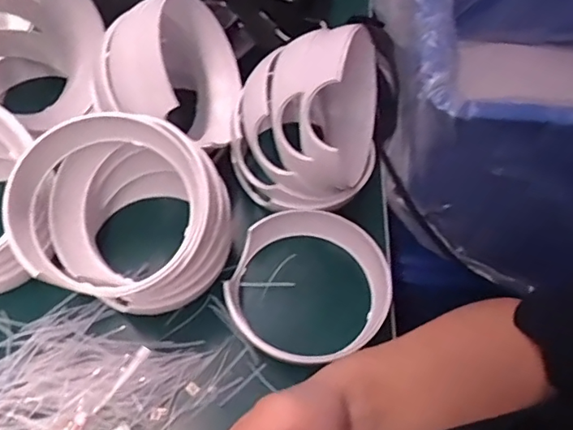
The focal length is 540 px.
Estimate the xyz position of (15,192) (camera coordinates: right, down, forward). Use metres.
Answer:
(-0.164, -0.014, 0.329)

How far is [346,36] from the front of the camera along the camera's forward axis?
0.386m

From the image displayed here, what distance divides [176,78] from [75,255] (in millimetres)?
207

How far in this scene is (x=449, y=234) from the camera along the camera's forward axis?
498 mm

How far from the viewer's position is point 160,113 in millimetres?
375

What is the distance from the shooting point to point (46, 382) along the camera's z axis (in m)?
0.362

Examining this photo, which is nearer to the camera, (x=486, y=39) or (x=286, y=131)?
(x=286, y=131)

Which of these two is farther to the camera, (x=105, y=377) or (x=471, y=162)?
(x=471, y=162)

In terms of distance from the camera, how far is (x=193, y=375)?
373 mm

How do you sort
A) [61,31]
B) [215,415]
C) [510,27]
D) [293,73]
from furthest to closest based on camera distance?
[510,27] > [61,31] > [293,73] > [215,415]

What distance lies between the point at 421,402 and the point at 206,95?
30.3 centimetres

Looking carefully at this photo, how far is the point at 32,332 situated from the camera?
0.381 m

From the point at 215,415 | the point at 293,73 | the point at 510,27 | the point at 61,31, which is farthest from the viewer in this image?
the point at 510,27

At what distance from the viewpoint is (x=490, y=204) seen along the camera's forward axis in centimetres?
45.9

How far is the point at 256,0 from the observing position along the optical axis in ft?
1.724

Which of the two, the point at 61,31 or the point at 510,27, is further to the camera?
the point at 510,27

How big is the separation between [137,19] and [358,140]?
0.626ft

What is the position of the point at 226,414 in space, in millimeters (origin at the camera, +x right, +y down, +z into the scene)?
(-41, 134, 365)

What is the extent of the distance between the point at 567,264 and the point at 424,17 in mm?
266

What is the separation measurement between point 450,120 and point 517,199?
0.121 metres

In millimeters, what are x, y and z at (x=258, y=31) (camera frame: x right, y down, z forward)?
(-26, -169, 496)

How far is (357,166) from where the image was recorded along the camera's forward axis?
428mm

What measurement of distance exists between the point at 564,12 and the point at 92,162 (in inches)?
28.36
